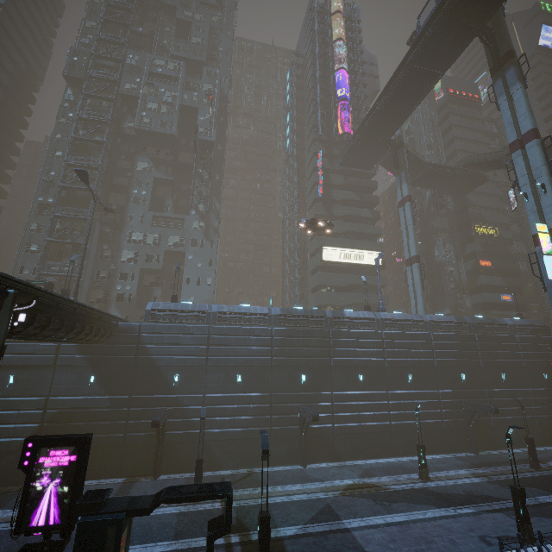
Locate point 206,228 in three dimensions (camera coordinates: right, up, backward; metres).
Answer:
(-10.87, 7.36, -43.22)

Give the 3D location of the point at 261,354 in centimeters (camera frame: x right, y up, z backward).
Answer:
(-135, -739, -2614)

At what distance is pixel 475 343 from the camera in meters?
31.6

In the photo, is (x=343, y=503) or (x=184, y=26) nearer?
(x=343, y=503)

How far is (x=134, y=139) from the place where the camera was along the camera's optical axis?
4400 cm

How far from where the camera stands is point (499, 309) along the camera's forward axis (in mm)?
46188

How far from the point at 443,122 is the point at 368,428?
62.0 m

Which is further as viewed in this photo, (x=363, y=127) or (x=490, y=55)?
(x=363, y=127)

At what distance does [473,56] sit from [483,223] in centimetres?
6372

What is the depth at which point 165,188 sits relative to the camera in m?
45.2

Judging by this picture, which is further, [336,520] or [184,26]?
[184,26]

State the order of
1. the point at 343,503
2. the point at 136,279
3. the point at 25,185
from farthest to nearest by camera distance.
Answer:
the point at 25,185
the point at 136,279
the point at 343,503

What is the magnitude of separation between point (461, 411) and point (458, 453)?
3936mm

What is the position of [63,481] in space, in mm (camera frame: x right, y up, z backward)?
(-8504, -8228, -11039)

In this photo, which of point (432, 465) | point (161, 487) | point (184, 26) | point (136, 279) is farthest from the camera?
point (184, 26)

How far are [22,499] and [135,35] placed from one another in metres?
67.0

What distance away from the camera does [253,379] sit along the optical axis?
84.0 ft

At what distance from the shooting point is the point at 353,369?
2791cm

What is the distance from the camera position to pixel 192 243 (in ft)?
139

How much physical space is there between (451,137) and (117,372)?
67.8 metres

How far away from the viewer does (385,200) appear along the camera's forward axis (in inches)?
2574

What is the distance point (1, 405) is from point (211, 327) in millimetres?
16429

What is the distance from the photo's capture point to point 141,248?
1585 inches
